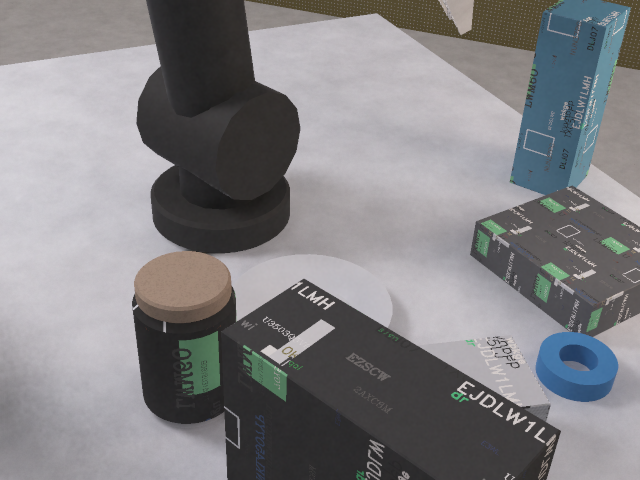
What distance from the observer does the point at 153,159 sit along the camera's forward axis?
38.12 inches

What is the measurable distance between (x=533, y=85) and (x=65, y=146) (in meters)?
0.539

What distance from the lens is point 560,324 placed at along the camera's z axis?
0.753 meters

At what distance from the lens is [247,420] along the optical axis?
0.439 m

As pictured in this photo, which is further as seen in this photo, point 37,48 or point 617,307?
point 37,48

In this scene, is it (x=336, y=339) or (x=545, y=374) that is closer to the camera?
(x=336, y=339)

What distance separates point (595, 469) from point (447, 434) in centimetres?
30.5

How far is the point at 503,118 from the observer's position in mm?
1087

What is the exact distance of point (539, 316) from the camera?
2.502 feet

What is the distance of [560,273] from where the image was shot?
2.451ft

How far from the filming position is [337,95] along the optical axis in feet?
3.691

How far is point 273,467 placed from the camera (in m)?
0.441

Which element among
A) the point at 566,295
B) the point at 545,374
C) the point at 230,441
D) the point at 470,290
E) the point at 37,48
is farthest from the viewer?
the point at 37,48

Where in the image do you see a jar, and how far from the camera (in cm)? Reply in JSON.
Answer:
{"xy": [183, 334], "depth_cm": 58.2}

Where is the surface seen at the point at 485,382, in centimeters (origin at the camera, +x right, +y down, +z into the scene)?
(11.6, 10.0, 58.3)

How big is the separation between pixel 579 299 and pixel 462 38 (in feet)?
7.918

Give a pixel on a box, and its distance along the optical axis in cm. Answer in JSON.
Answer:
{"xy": [567, 93], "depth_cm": 86.3}

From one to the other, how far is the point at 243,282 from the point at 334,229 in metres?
0.143

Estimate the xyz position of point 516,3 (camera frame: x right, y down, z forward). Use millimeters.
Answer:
(672, -809, 2855)
